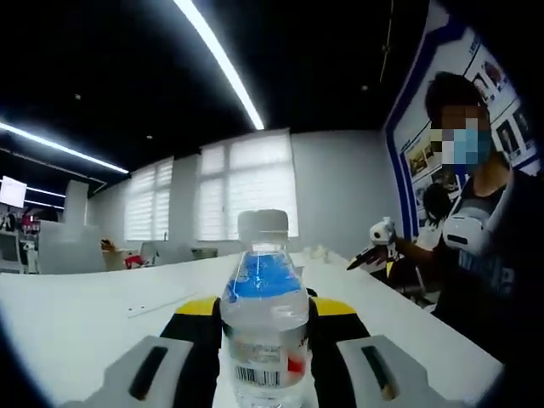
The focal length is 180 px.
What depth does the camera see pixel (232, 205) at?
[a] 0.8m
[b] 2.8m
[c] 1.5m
b
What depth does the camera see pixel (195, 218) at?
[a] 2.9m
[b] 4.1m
a
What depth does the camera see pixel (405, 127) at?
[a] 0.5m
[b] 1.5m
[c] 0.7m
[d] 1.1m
b
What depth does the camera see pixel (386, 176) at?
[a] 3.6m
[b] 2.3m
b
